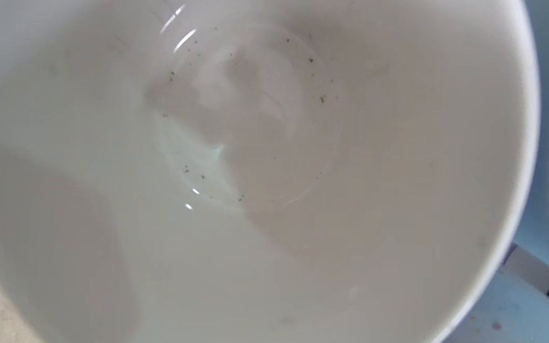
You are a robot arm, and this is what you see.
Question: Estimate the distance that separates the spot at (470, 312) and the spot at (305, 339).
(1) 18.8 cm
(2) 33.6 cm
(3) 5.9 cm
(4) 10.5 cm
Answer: (3) 5.9 cm

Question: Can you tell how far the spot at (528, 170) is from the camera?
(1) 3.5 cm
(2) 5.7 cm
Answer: (2) 5.7 cm

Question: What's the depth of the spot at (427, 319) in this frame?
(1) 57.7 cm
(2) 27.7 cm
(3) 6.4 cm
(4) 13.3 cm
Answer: (3) 6.4 cm

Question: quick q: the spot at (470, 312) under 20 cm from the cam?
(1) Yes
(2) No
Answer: (1) Yes

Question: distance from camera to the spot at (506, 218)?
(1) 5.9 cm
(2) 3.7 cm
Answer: (1) 5.9 cm

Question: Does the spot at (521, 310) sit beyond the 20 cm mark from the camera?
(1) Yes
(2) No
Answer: (2) No

